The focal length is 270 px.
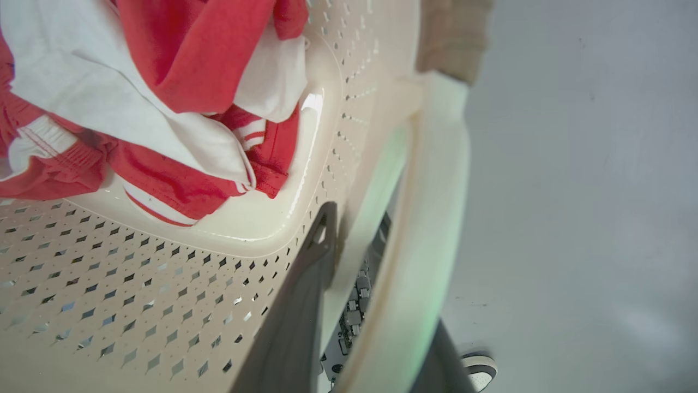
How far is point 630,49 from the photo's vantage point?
39.3cm

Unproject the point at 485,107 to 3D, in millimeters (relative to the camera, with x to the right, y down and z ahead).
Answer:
(212, -133, 409)

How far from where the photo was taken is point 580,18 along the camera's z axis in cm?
37.8

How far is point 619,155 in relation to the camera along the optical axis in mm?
414

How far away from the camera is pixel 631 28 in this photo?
1.254 ft

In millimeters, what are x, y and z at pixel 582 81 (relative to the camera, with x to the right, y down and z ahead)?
(364, -175, 399)

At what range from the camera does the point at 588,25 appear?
1.250 ft

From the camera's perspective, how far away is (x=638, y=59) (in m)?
0.397

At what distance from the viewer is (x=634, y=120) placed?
0.424 m

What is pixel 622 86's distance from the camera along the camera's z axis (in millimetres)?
410

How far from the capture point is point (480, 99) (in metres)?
0.406
